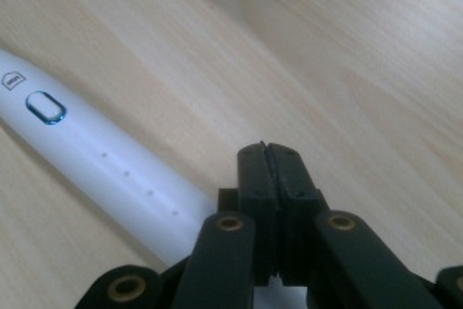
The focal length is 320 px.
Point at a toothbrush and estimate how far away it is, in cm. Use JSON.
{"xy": [153, 202], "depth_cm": 9.2}
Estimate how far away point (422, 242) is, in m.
0.125
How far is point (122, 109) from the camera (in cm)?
14.0
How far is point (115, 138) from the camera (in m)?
0.108
